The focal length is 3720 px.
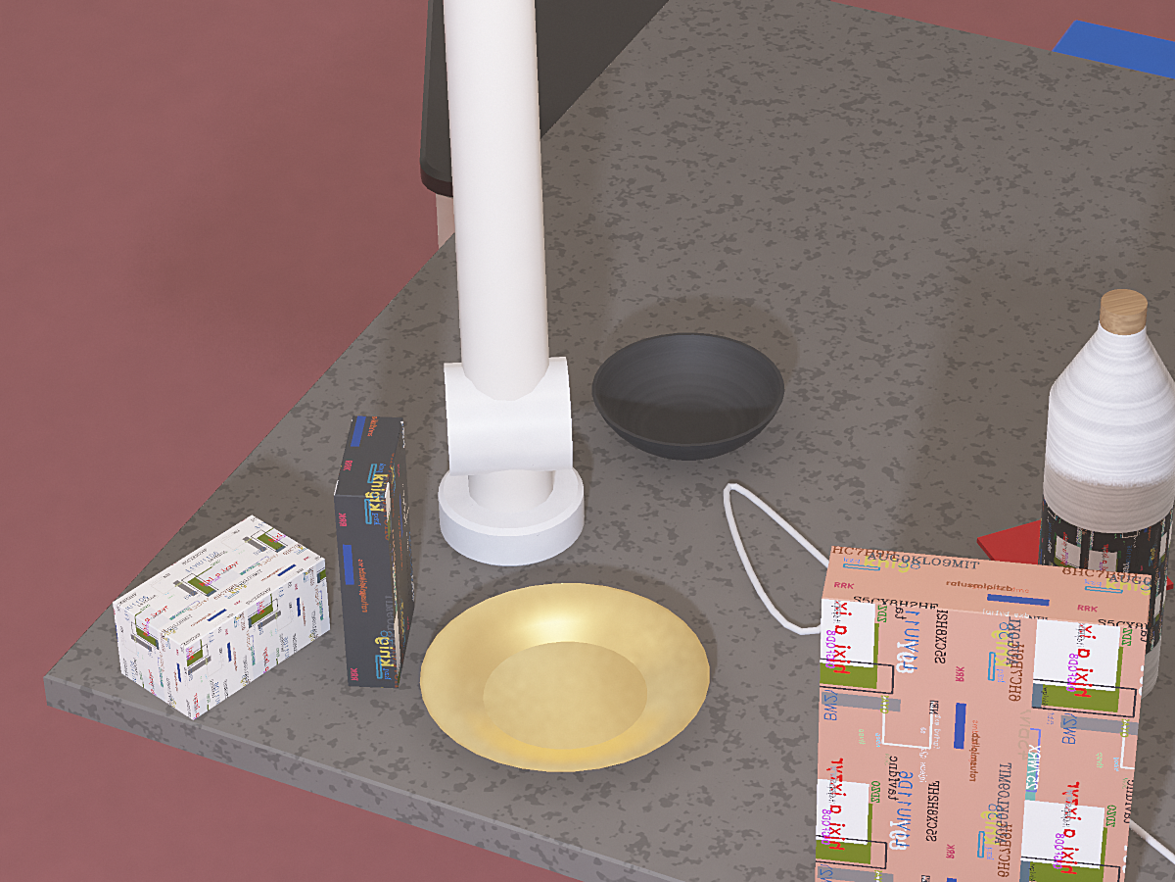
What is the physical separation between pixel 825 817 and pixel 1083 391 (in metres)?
0.328

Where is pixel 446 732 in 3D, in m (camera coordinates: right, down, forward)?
(-0.095, 0.198, 2.524)

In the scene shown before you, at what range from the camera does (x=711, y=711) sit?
256.9cm

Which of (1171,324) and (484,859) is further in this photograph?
(484,859)

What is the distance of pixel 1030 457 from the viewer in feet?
9.166

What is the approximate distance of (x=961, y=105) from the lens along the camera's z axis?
319.4 centimetres

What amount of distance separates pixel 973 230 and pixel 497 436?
57.3cm

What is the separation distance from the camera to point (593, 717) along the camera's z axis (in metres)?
2.560

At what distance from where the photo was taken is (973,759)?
91.12 inches

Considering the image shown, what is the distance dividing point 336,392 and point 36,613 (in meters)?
1.171

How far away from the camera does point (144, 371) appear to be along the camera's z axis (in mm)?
4308

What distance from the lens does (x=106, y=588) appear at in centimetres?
399.0

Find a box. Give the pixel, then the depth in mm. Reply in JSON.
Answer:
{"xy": [221, 616], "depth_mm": 2558}

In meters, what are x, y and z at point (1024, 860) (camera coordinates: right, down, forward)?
(0.277, 0.266, 2.357)

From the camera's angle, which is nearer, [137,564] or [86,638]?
[86,638]

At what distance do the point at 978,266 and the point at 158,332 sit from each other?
1598 mm

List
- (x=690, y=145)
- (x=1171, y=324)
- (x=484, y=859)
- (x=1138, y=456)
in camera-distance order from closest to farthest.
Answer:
1. (x=1138, y=456)
2. (x=1171, y=324)
3. (x=690, y=145)
4. (x=484, y=859)

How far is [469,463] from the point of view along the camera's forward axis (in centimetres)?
265.6
